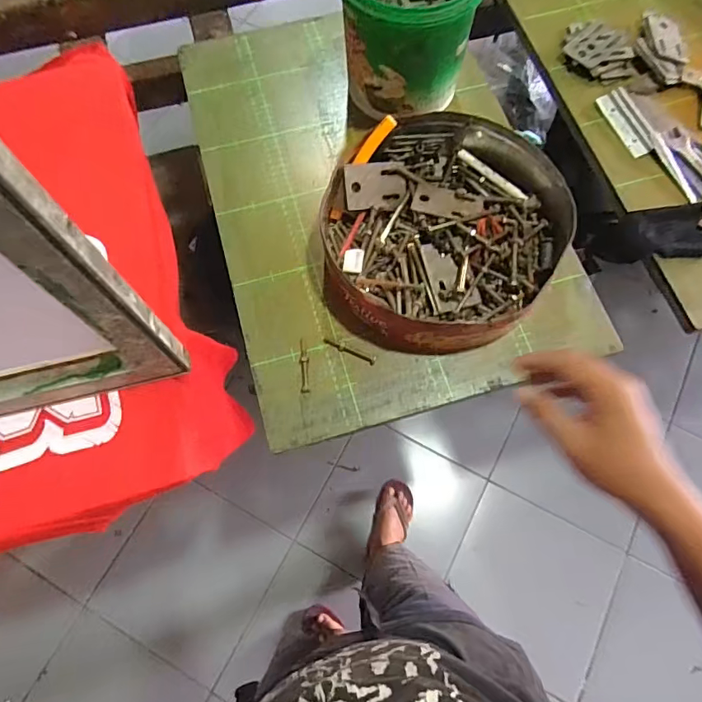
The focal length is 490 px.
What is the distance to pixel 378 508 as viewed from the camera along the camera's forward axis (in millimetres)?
1320

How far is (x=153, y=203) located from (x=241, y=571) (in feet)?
3.456

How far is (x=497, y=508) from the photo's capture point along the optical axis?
54.08 inches

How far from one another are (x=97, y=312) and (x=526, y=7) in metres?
0.729

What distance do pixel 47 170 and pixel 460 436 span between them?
47.28 inches

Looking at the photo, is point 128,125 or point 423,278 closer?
point 423,278

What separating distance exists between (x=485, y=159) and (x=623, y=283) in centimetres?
116.3

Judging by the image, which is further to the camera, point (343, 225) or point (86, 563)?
point (86, 563)

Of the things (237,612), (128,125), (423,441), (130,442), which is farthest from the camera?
(423,441)

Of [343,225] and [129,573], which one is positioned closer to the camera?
[343,225]

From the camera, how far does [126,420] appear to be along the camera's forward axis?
51.3 centimetres

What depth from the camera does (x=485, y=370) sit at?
0.534 m

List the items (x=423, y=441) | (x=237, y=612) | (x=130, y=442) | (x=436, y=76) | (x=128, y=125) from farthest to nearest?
(x=423, y=441) → (x=237, y=612) → (x=128, y=125) → (x=436, y=76) → (x=130, y=442)

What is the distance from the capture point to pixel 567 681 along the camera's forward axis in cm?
121.9

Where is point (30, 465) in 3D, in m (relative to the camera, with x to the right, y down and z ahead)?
(-0.328, 0.117, 0.499)

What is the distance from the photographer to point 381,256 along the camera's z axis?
0.561m

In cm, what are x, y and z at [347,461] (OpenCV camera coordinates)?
(-1.0, 31.1, 137.2)

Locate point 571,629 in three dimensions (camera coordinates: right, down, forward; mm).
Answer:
(560, 708, 1241)

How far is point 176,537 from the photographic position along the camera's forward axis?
135.5 centimetres

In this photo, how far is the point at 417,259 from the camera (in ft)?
1.778

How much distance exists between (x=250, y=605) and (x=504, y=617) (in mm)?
683

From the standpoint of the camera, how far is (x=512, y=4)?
0.717m

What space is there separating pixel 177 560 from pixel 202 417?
970mm
